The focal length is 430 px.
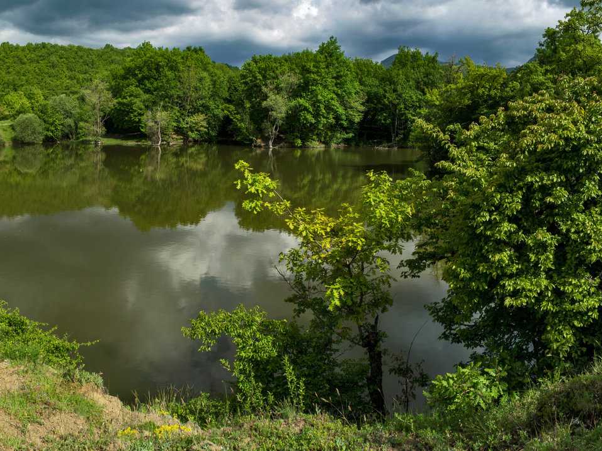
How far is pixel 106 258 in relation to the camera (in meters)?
18.0

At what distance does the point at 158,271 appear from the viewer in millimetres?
16685

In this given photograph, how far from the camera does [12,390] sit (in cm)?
769

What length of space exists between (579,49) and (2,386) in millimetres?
29359

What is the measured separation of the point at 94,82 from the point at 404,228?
236 feet

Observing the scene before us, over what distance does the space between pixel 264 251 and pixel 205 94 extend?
57672mm

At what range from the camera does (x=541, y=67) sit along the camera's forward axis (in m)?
27.4

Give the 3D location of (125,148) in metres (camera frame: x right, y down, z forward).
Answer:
(-26.07, -11.53, 64.42)

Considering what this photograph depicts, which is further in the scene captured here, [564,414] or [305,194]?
[305,194]

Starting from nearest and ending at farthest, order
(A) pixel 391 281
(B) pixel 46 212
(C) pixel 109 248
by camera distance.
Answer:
(A) pixel 391 281 → (C) pixel 109 248 → (B) pixel 46 212

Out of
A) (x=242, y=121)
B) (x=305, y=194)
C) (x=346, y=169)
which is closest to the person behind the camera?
(x=305, y=194)

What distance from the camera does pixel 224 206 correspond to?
28.3 m

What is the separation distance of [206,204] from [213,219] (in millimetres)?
4243

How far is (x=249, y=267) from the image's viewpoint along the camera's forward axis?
17.2 meters

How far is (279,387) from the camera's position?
8264mm

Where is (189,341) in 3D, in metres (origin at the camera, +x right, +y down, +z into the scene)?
(-3.08, 3.21, 11.98)

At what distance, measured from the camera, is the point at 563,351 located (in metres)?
7.88

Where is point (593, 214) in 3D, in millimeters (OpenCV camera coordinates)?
(5258, -193, 7669)

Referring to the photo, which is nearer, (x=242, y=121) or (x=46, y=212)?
(x=46, y=212)

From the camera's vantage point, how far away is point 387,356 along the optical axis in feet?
37.1

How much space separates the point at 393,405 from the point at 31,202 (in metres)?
27.4

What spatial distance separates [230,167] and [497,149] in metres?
36.5

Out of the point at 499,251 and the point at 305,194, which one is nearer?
the point at 499,251
